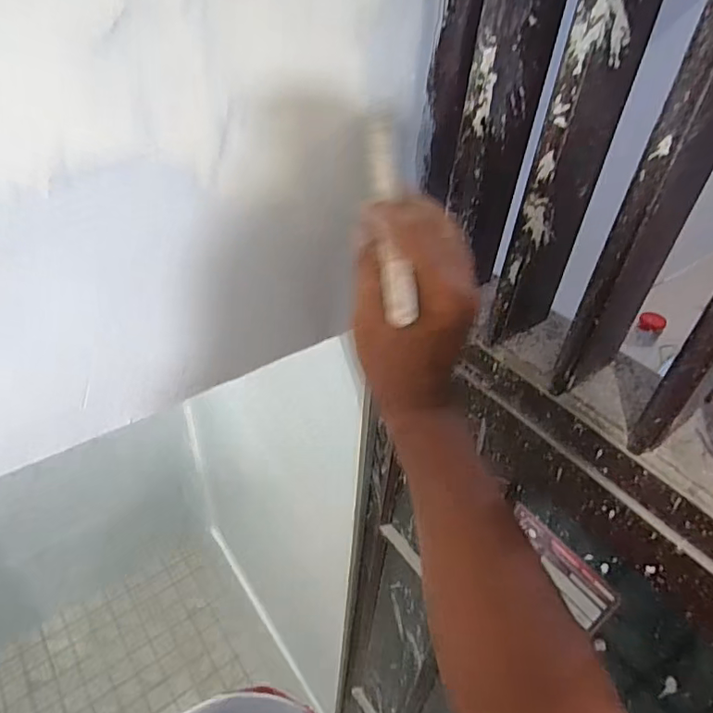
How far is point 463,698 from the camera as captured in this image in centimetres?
31.6

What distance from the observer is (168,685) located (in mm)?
2110

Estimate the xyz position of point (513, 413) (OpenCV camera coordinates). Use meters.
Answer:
(0.149, 0.054, 0.502)

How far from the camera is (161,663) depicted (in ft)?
7.08

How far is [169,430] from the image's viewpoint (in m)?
2.25

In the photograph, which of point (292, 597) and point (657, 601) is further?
point (292, 597)

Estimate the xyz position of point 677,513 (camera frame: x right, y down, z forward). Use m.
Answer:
(0.243, 0.119, 0.401)

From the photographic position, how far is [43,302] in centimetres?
34.9

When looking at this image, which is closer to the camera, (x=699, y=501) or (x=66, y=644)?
(x=699, y=501)

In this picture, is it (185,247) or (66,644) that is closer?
(185,247)

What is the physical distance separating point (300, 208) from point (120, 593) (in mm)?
2377

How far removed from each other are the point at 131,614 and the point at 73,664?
260mm

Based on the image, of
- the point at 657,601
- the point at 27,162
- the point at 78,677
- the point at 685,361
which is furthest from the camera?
the point at 78,677

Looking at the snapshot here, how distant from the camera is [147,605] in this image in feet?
7.46

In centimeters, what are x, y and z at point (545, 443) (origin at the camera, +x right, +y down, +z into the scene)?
(17.3, 7.9, 48.2)

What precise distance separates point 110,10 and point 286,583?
75.14 inches

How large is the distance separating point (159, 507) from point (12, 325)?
86.34 inches

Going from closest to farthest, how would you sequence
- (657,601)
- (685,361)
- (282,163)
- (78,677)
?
(685,361) < (282,163) < (657,601) < (78,677)

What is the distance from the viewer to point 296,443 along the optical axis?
1.94 metres

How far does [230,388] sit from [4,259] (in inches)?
63.79

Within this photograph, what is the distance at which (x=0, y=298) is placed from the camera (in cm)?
33.2

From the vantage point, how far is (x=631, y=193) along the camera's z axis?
0.35m

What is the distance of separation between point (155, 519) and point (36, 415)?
2141 mm
